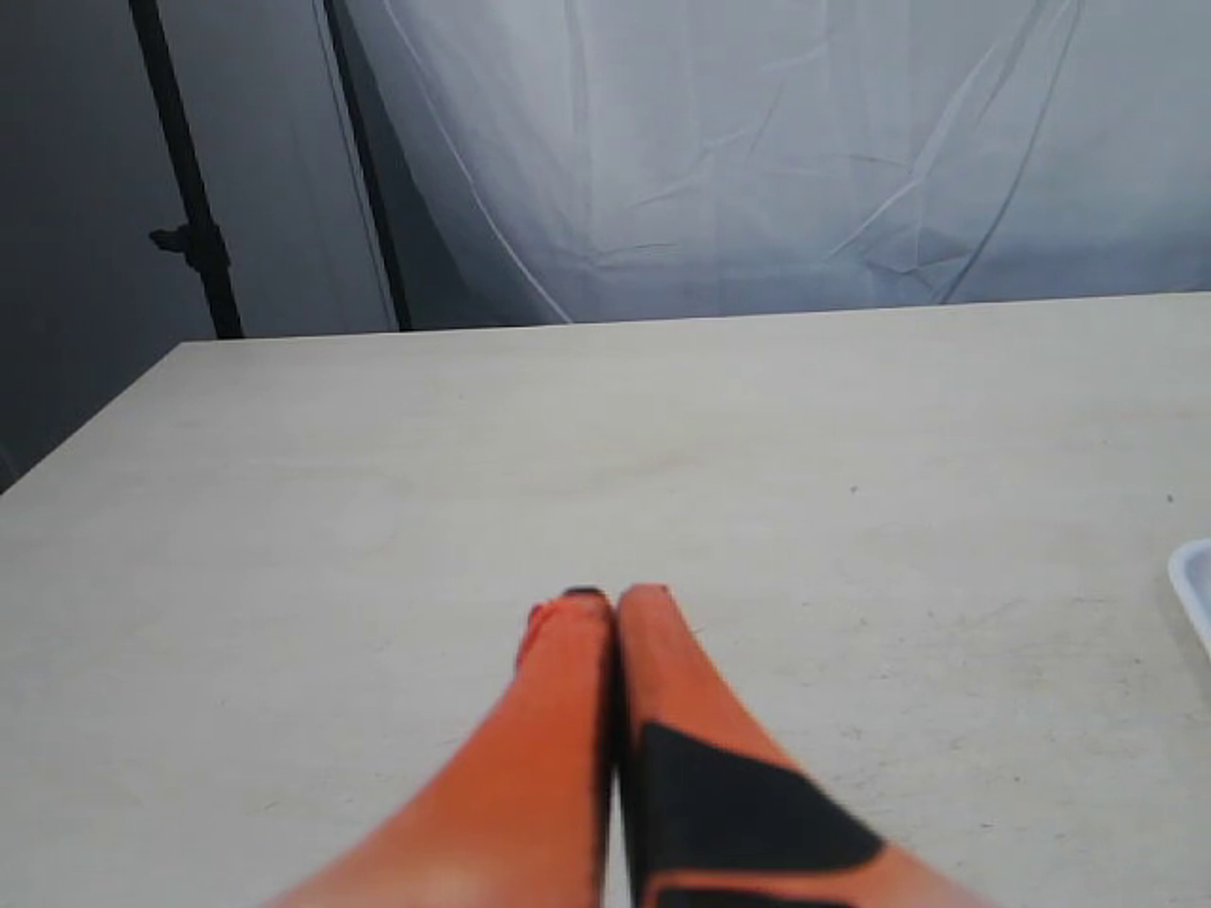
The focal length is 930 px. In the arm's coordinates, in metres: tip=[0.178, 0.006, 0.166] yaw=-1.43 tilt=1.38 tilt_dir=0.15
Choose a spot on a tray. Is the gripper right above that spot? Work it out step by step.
Tray: at (1196, 577)
Going straight down, the gripper lands: below the picture
Offset right in the picture ≈ 0.248 m
Offset up in the picture ≈ 0.227 m
Picture right, in the arm's axes = (cos(yaw), sin(yaw)) = (cos(-1.43), sin(-1.43)) = (0.140, -0.990)
Picture up, in the arm's axes = (-sin(yaw), cos(yaw)) = (0.990, 0.140)
Move = offset right × picture right + offset up × picture up = 0.248 × (0.140, -0.990) + 0.227 × (0.990, 0.140) = (0.259, -0.214) m
New position = tip + move = (0.178, 0.006) + (0.259, -0.214) = (0.437, -0.208) m
Length of the move = √(0.259² + (-0.214)²) = 0.336 m
Lined up (within 0.02 m)? 0.336 ≥ 0.02, so no
